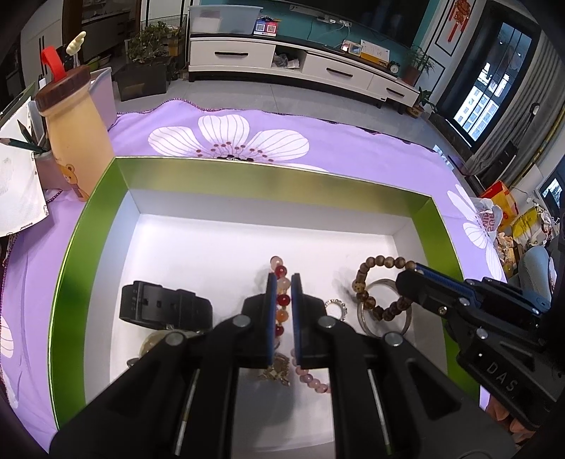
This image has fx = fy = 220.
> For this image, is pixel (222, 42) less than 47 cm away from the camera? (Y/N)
N
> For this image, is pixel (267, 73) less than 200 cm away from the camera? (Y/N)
Y
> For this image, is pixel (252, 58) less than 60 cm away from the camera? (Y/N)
N
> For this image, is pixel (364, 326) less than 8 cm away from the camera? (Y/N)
N
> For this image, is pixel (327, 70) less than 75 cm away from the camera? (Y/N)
N
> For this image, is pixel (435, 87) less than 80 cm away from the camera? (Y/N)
N
